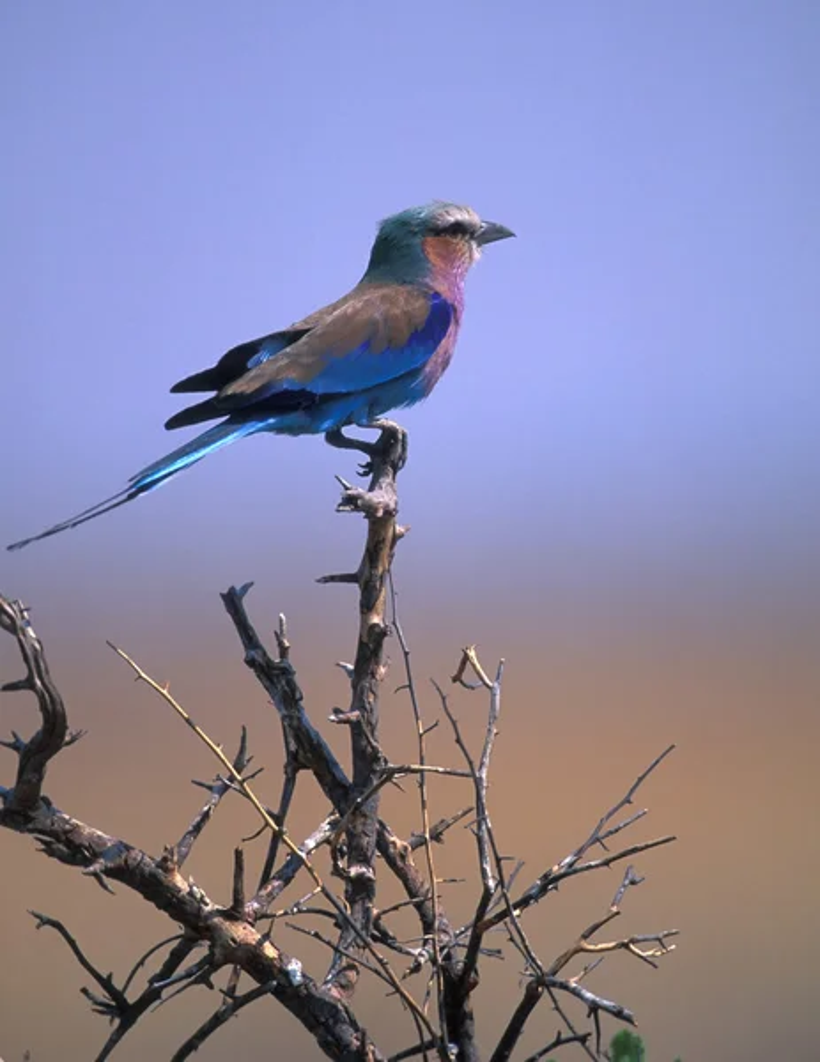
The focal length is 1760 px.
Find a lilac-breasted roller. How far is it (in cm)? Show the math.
Position in the image: (335, 351)
Opposite edges: (9, 546), (509, 230)
Size in pixels = √((509 − 9)² + (546 − 230)²) = 591 px
Actual size ≈ 39.7 cm
Distance = focal length × actual size ÷ size in pixels = 1760 × 39.7 ÷ 591 = 118.2 cm
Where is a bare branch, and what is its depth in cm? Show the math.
Position in the image: (209, 806)
Opposite edges: (174, 864), (247, 730)
Size in pixels = √((247 − 174)² + (864 − 730)²) = 153 px
Actual size ≈ 7.4 cm
Distance = focal length × actual size ÷ size in pixels = 1760 × 7.4 ÷ 153 = 85.1 cm
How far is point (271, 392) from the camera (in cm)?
108.4
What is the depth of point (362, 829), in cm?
89.1
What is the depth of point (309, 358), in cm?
113.0
